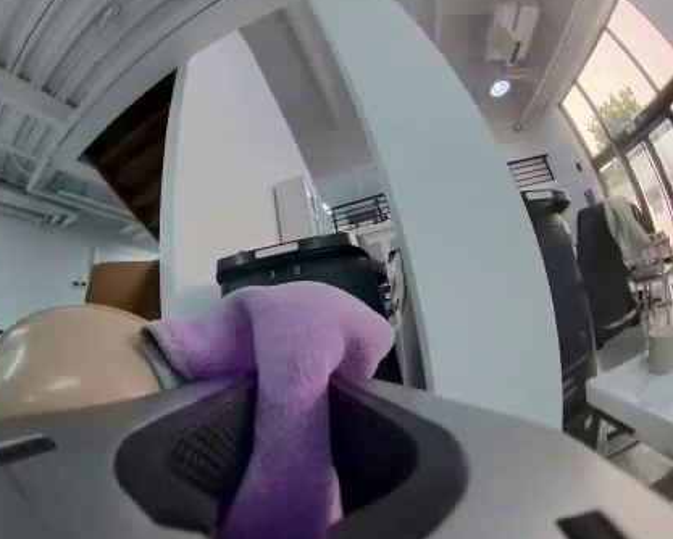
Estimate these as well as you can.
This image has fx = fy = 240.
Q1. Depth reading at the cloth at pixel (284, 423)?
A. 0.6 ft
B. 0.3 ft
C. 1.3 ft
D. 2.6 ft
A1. B. 0.3 ft

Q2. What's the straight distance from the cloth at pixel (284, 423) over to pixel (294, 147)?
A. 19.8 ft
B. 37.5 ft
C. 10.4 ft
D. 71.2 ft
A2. C. 10.4 ft

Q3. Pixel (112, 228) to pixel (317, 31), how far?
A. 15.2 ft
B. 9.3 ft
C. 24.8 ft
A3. A. 15.2 ft

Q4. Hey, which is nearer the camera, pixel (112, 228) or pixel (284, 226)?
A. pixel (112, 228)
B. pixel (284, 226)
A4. B. pixel (284, 226)

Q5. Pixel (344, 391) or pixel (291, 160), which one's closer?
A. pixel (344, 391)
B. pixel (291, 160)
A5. A. pixel (344, 391)

